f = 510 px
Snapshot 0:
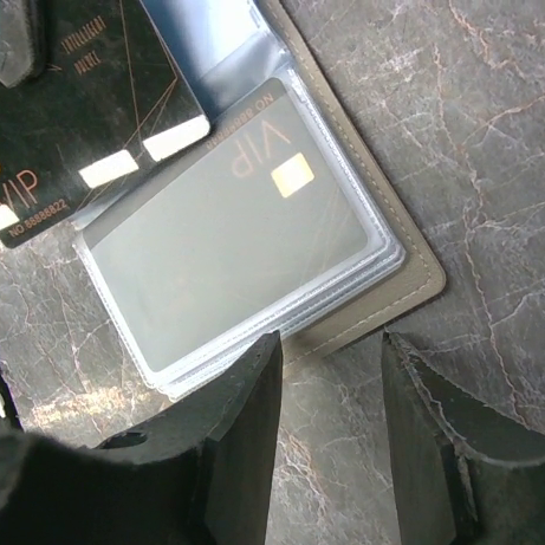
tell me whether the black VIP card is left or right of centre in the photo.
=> left
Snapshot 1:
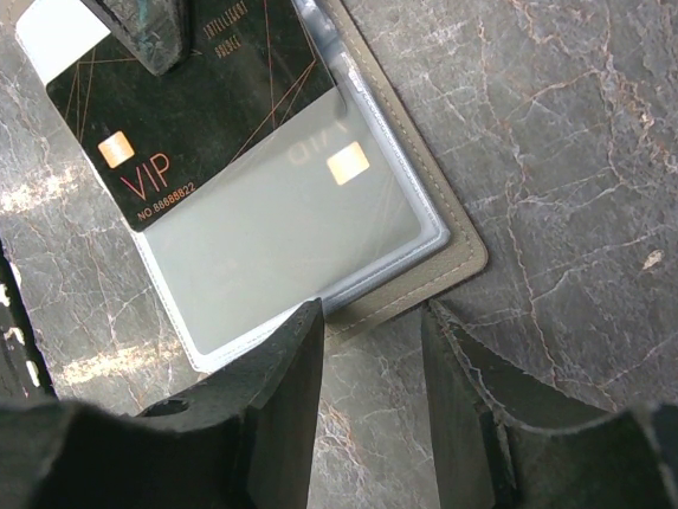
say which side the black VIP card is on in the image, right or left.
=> left
